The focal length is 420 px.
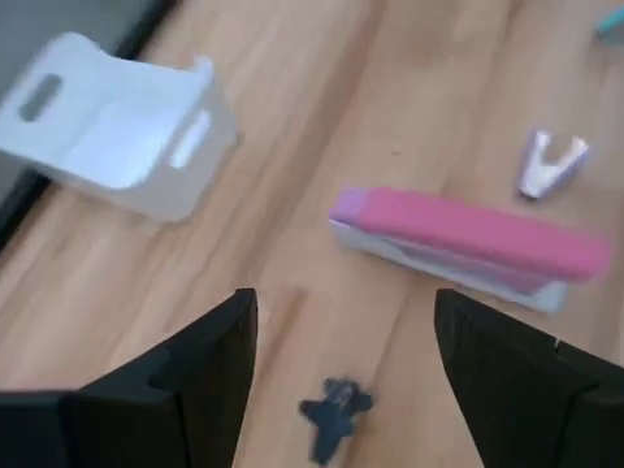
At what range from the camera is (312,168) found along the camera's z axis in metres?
0.38

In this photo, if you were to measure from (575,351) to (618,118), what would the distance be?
0.35 meters

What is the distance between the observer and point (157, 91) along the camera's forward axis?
1.405 ft

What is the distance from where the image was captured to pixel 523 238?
24.3 cm

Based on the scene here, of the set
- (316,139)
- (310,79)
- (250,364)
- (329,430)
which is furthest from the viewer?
(310,79)

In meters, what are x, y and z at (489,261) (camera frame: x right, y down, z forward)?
(0.107, 0.017, 0.255)

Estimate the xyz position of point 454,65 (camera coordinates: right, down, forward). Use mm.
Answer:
(134, -159, 396)

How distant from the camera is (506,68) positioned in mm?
383

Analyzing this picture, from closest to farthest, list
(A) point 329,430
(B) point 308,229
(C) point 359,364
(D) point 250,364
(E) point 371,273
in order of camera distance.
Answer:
(D) point 250,364, (A) point 329,430, (C) point 359,364, (E) point 371,273, (B) point 308,229

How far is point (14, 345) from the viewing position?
1.231 ft

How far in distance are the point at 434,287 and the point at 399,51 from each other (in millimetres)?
245

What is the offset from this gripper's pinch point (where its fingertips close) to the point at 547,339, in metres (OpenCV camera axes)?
(0.033, -0.001, -0.033)

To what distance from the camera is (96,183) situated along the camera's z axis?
0.33 m

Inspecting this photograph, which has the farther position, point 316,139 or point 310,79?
point 310,79

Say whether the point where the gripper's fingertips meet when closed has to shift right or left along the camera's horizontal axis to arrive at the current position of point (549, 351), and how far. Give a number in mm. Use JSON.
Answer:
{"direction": "right", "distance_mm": 30}

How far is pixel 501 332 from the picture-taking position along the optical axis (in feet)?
0.26

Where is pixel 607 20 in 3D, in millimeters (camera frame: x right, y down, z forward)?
(251, -182, 356)

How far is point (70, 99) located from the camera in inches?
17.31

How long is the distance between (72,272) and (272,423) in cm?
24.1

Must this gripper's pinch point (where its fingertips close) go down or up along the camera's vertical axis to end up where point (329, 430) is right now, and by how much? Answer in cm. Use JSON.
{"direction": "down", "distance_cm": 10.2}

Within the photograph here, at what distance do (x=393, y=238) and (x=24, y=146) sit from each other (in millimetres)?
367

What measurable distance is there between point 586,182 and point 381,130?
0.558 ft

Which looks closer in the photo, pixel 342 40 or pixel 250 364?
pixel 250 364

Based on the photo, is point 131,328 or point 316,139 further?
point 316,139

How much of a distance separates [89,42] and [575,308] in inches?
19.34

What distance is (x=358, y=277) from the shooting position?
33.2 centimetres

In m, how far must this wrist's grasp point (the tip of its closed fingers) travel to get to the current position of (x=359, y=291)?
0.22
